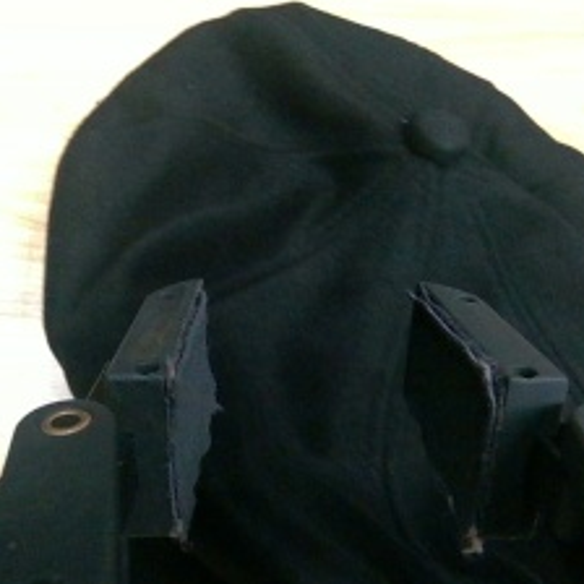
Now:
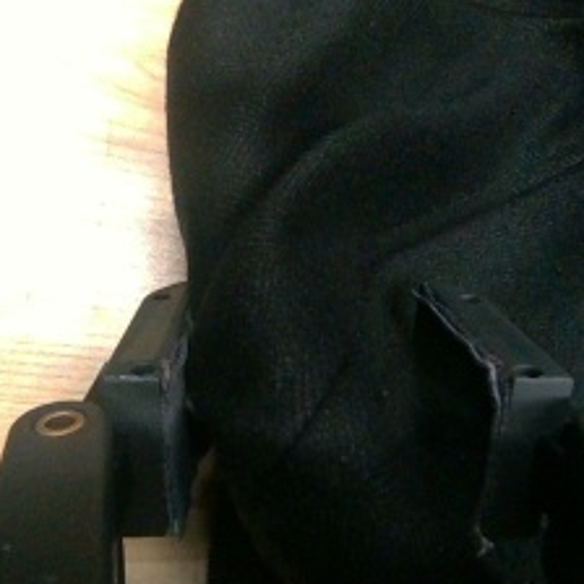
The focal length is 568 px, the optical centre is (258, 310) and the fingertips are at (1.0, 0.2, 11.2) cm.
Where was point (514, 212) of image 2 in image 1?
[299, 269]
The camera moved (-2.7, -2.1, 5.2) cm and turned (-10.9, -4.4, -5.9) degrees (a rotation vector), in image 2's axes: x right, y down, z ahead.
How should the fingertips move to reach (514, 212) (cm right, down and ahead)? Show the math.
Match in image 1: (299, 269)
Lens distortion: small
With the camera's turn undone = (299, 269) rotated by (10.9, 4.4, 5.9) degrees = (355, 164)
Disparity in x = 355 - 514 = -159 px
Pixels from centre = 355 - 258 = 97 px
Depth = (focal length · move right - pixels from centre · move ahead) / disparity = (568 · (-2.7) - 97 · 5.2) / (-159) = (-1533.6 - 504.4) / (-159) = -2038 / (-159) = 12.8 cm
Right of the camera = (x - centre x) · depth / focal length = (514 - 258) · 12.8 / 568 = 5.8 cm
Down from the camera = (y - centre y) · depth / focal length = (212 - 310) · 12.8 / 568 = -2.2 cm
From the fingertips = (right, down, depth) - fingertips = (5.8, -2.2, 12.8) - (1.0, 0.2, 11.2) = (4.8, -2.4, 1.6) cm
If I closed now, would that point be between the fingertips? no
